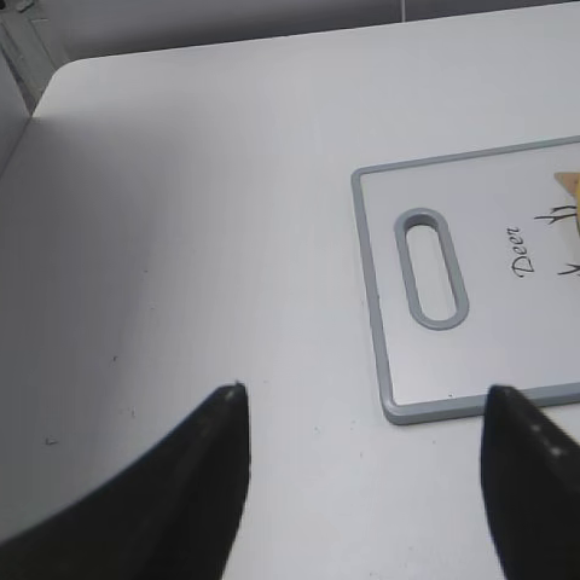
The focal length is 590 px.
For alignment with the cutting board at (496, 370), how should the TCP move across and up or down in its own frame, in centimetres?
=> 8.3 cm to the right, 11.1 cm down
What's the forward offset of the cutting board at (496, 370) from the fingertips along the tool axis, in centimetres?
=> 21.8 cm
